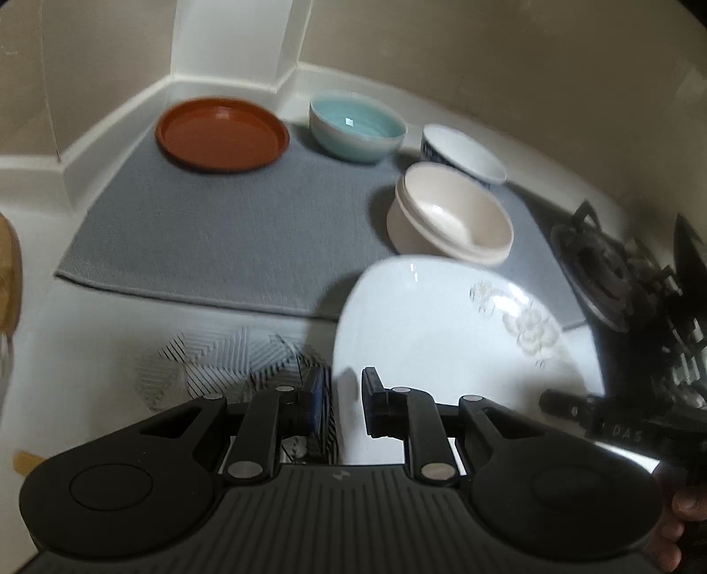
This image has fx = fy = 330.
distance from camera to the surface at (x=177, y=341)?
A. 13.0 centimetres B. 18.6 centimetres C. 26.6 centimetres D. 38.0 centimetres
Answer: B
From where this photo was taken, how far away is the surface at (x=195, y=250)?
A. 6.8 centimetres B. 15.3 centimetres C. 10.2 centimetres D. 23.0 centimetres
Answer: D
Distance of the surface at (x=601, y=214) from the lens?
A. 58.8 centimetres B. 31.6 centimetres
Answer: A
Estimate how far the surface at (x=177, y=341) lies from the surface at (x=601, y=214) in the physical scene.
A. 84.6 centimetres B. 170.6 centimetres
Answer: A
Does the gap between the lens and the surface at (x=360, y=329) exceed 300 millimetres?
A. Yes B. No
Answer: B
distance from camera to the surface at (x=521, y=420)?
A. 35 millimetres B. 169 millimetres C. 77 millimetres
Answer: C
